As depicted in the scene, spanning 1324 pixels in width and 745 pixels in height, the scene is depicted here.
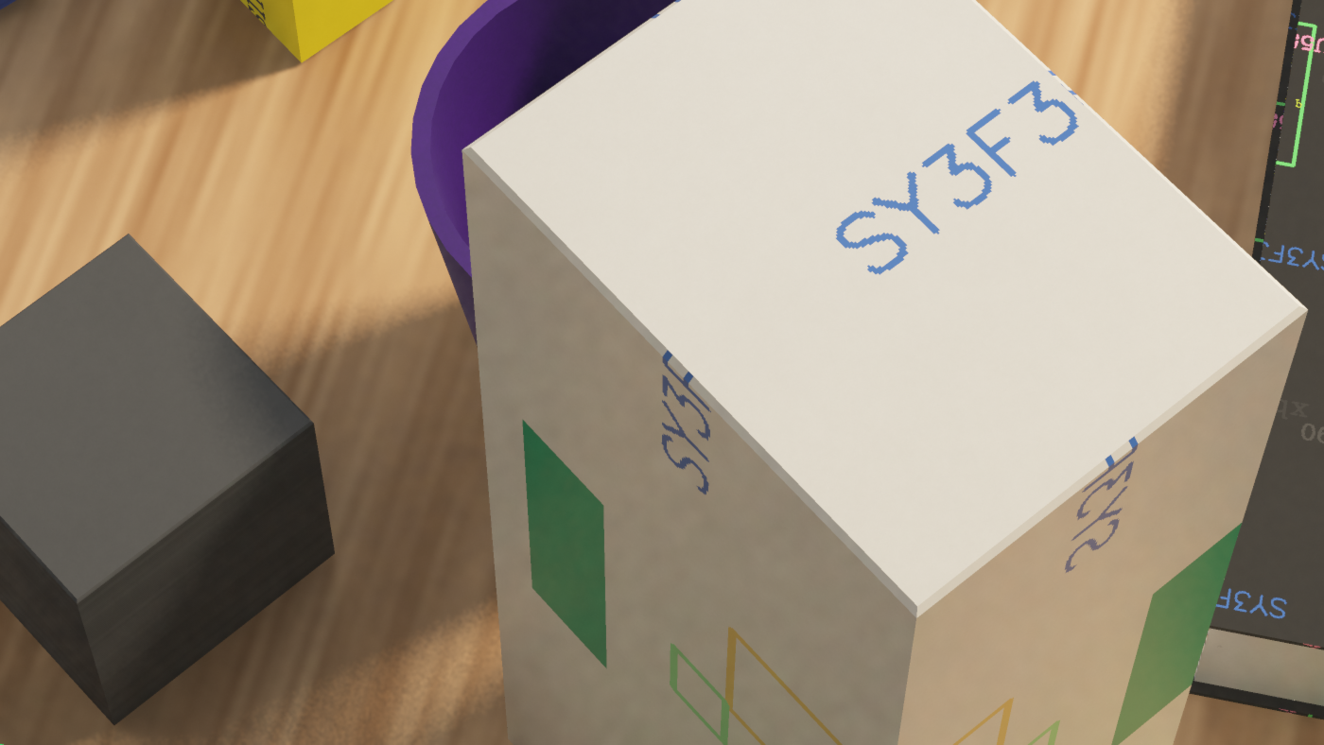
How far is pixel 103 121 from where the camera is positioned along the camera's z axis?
67.0 centimetres

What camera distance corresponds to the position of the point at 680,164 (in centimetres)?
45.3

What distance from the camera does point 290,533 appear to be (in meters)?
0.610

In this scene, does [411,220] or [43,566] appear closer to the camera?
[43,566]

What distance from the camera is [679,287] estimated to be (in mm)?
444

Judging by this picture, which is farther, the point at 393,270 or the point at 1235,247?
the point at 393,270

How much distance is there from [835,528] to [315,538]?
204 millimetres

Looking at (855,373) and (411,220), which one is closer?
(855,373)

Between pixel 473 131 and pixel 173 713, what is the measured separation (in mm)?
108

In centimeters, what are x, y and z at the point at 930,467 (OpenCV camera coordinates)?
(3.1, 1.1, 43.3)

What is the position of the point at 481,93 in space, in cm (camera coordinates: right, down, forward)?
(-2.9, -4.5, 59.9)

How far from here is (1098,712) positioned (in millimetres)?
513

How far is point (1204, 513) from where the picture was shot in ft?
1.566

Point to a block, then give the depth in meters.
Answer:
[145, 479], 0.582 meters

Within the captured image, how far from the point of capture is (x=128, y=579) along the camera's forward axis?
57.9 centimetres

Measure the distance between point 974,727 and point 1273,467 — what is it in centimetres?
14.9

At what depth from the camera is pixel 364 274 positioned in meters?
0.655

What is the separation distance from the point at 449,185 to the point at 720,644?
0.129 m
